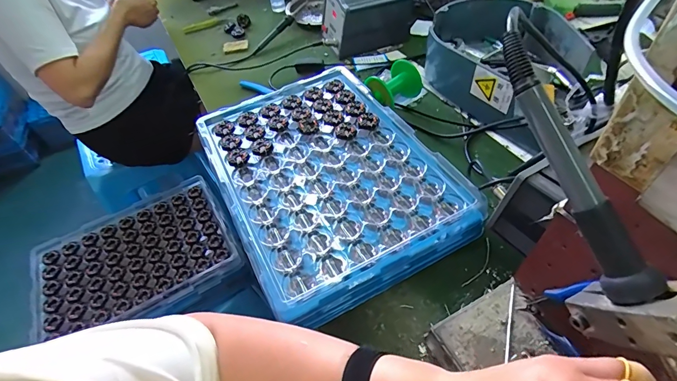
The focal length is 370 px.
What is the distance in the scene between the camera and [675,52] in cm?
18.3

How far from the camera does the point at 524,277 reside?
0.353 metres

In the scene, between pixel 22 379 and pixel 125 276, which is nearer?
pixel 22 379

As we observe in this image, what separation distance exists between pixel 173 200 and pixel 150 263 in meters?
0.162

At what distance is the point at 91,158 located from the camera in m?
1.095

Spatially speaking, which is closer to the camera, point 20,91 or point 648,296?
point 648,296

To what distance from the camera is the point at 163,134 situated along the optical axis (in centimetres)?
98.6

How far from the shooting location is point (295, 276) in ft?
1.357

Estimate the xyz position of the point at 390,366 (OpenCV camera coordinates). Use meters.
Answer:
(0.038, 0.128, 0.269)

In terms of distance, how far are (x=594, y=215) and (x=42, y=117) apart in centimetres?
245.9

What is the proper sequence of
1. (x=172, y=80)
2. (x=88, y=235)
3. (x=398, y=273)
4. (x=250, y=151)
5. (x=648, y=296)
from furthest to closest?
(x=172, y=80) → (x=88, y=235) → (x=250, y=151) → (x=398, y=273) → (x=648, y=296)

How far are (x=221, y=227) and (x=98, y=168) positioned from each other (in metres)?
0.620

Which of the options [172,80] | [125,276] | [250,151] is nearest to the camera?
[250,151]

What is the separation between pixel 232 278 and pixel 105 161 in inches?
25.78

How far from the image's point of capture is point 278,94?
0.619m

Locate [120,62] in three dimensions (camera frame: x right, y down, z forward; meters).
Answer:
(-0.554, -0.324, 0.932)

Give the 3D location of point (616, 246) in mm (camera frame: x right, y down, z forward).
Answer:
(127, 25, 168)

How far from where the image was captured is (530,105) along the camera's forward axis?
0.176 metres

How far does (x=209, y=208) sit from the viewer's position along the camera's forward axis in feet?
2.672

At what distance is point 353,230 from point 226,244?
38.8cm

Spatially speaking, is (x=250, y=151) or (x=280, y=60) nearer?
(x=250, y=151)

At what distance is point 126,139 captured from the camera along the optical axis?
1.007 m

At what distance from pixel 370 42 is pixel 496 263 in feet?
1.748
